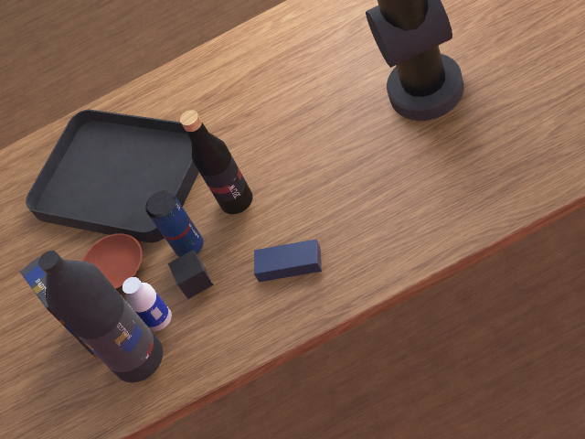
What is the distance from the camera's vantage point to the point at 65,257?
5.983ft

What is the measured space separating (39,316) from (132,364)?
0.849 ft

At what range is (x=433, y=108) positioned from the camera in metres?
1.74

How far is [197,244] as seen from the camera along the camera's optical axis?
5.682 feet

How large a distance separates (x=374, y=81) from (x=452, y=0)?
22.4 cm

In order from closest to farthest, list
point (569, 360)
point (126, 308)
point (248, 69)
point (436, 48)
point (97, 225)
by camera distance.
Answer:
point (126, 308), point (436, 48), point (97, 225), point (248, 69), point (569, 360)

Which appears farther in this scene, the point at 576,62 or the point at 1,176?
the point at 1,176

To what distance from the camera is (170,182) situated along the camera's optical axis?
1847mm

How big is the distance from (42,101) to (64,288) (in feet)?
5.70

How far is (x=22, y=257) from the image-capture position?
1.85m

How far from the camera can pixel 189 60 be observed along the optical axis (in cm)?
200.9

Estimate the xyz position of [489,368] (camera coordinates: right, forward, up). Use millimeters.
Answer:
(422, 2205, -318)

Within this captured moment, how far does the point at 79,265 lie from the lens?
1.46 meters

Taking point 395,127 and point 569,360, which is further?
point 569,360

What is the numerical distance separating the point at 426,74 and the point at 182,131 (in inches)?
18.60

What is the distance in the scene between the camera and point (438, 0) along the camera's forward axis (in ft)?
5.29

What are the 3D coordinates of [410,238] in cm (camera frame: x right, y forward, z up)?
(18.9, 164.4, -3.0)

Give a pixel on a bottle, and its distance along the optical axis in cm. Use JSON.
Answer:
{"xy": [217, 165], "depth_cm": 166.2}
